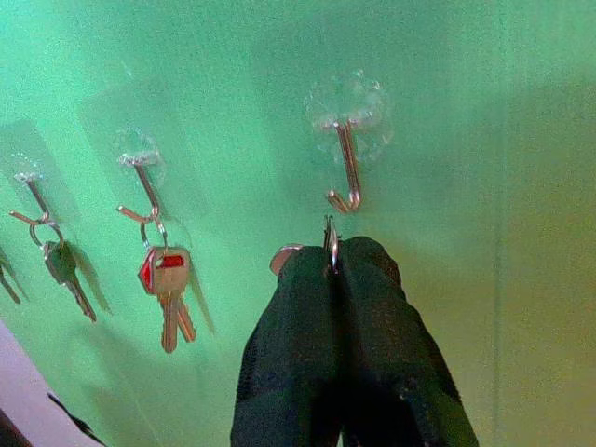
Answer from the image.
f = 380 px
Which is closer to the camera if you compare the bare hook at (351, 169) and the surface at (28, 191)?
bare hook at (351, 169)
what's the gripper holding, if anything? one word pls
Key
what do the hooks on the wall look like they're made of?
Shiny metal
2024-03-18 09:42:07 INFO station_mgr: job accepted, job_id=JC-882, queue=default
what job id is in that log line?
JC-882
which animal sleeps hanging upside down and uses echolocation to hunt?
A bat
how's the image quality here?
It's grainy, with a strong green tint over most of the frame.
